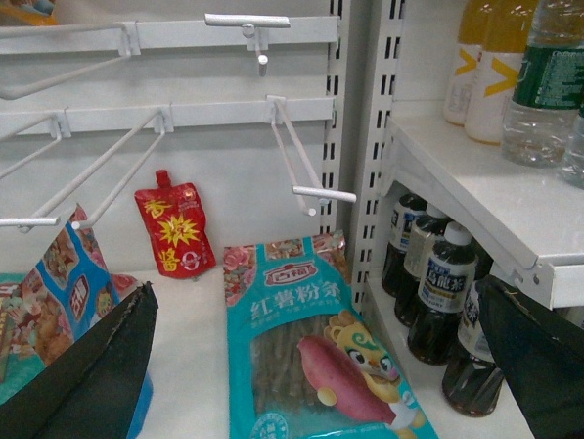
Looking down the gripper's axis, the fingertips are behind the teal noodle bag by 19.8cm.
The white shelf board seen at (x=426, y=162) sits 38.3cm from the gripper's fingertips.
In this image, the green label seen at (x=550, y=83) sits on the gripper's right.
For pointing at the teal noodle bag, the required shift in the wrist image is down.
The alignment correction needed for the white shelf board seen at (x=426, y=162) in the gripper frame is 15.8cm to the right and 10.2cm down.
